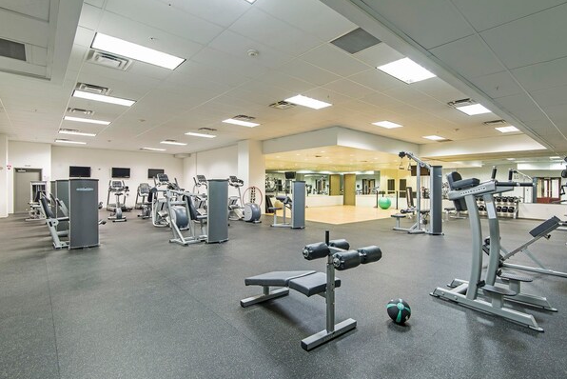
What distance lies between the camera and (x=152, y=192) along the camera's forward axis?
9.03 meters

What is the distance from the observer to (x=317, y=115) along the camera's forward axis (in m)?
7.17

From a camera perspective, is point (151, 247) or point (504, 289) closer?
point (504, 289)

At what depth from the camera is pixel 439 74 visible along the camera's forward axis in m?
3.57

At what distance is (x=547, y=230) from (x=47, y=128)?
12.1 meters

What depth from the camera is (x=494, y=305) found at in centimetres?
243

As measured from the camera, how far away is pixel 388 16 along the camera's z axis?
240cm

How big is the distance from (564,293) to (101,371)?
4269 mm

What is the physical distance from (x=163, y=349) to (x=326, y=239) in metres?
1.36

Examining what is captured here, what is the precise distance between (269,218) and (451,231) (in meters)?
5.64

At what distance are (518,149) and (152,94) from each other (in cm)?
1070

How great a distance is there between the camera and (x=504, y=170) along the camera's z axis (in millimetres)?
12155

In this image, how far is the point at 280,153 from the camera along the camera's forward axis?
10683mm

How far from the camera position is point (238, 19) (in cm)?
312

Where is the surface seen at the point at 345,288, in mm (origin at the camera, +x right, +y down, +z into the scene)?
(688, 1083, 3072)

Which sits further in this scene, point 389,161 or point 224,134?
point 389,161

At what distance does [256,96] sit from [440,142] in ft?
27.5

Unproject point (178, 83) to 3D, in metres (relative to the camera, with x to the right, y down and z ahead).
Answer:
(-1.86, -1.88, 5.07)

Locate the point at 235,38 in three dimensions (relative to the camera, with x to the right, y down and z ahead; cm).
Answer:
(-59, -186, 352)

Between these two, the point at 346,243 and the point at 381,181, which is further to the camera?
the point at 381,181

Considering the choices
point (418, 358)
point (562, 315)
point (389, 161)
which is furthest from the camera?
point (389, 161)

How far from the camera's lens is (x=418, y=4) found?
2.23 m

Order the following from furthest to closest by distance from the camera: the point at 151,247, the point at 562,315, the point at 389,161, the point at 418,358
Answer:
the point at 389,161
the point at 151,247
the point at 562,315
the point at 418,358
